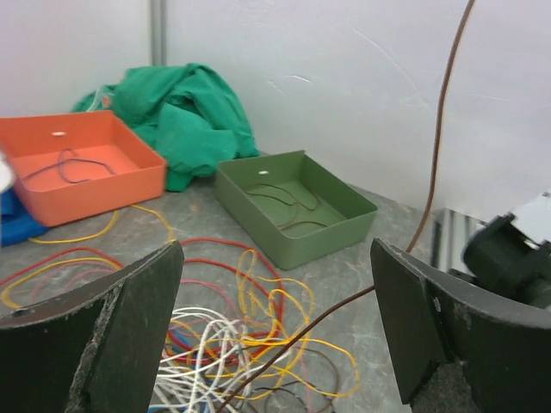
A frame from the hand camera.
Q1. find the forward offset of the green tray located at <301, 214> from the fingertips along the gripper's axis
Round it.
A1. Around 27 centimetres

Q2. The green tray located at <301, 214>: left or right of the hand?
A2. Right

